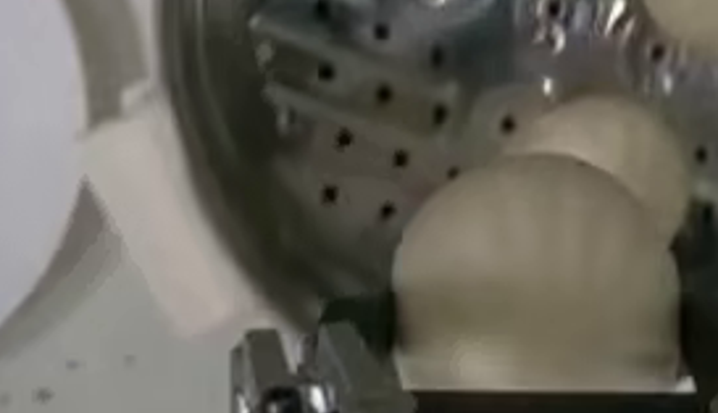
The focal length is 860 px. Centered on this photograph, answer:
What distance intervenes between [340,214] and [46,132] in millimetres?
185

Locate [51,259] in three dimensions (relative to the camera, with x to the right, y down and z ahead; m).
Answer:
(-0.156, 0.025, 0.483)

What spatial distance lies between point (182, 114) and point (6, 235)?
0.833ft

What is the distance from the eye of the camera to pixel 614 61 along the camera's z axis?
35.4cm

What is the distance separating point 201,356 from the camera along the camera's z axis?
53.8 centimetres

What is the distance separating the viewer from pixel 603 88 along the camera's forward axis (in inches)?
13.98

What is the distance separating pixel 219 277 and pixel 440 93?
0.115 m

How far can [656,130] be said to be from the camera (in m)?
0.336

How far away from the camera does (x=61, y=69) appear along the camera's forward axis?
454 mm

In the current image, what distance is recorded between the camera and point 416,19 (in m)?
0.343

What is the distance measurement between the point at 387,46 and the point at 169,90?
4.09 inches

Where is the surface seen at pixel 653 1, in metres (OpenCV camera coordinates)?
(0.120, -0.083, 0.331)

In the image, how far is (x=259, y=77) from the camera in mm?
347

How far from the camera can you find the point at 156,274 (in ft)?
1.029

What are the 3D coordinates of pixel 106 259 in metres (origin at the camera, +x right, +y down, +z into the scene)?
(-0.138, 0.027, 0.515)

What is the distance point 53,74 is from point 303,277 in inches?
8.71

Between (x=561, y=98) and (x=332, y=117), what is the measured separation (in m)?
0.096

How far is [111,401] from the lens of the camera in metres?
0.542
